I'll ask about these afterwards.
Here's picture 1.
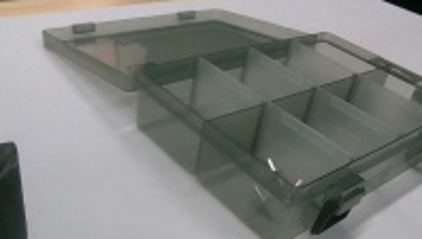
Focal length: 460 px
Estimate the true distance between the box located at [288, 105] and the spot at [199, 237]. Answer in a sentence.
It comes to 10.7 cm.
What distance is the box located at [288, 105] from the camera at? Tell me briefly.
29.1 cm, roughly.
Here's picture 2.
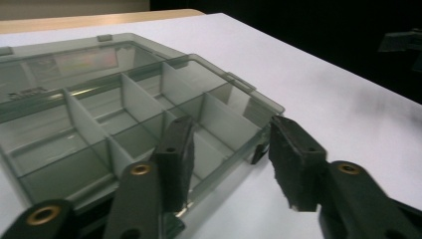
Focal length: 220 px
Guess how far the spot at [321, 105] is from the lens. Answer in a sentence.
It's roughly 31.7 cm from the lens.
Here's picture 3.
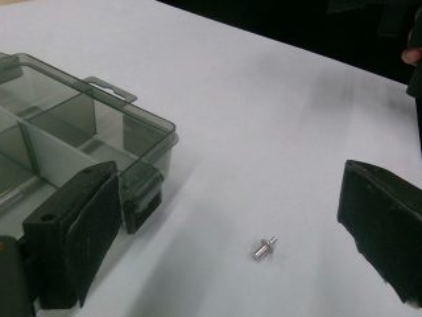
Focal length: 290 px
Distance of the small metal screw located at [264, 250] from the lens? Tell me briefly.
15.7 cm or so.
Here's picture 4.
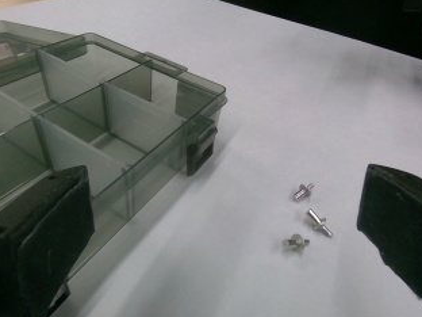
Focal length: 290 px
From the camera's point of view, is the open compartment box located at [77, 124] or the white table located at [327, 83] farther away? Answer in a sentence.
The white table lies farther out.
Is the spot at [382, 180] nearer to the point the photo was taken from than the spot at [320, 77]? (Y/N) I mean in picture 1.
Y.
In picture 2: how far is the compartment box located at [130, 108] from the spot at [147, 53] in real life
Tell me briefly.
~12.8 cm
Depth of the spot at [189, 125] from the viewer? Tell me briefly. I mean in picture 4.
16.7 cm from the camera.
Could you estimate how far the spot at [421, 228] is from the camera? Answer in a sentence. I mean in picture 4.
The depth is 7.2 cm.
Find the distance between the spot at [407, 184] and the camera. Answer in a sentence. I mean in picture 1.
Its depth is about 30.0 cm.
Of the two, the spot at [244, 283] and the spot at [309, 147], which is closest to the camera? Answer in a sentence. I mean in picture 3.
The spot at [244, 283] is the nearer one.
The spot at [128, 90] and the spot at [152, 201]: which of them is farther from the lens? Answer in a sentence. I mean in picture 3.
The spot at [128, 90], it's more distant.
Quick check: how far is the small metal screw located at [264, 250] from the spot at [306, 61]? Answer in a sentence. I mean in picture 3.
I'd say 30.9 cm.
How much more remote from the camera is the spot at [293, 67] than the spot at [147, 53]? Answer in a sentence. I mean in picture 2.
That's about 9.1 cm.
